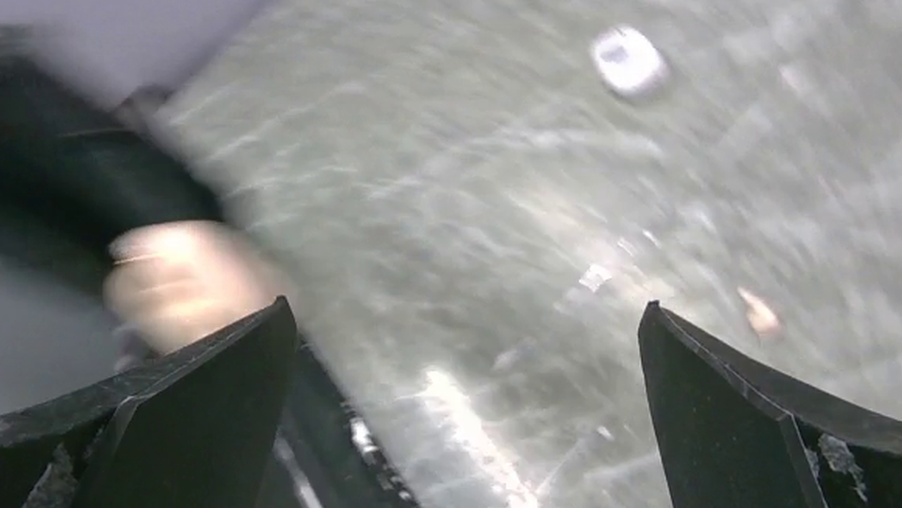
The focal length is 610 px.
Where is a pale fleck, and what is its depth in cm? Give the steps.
Position in the image: (759, 314)
Edge pixels: (739, 294), (772, 331)
Apparent size = √((772 - 739)² + (331 - 294)²) = 50 px
Physical size ≈ 3.1 cm
Depth = focal length × physical size / apparent size = 610 × 3.1 / 50 = 37.8 cm
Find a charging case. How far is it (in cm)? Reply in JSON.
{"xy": [629, 61], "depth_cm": 49.4}
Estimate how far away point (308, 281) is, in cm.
53.0
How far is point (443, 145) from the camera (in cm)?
53.0
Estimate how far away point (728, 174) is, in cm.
43.5
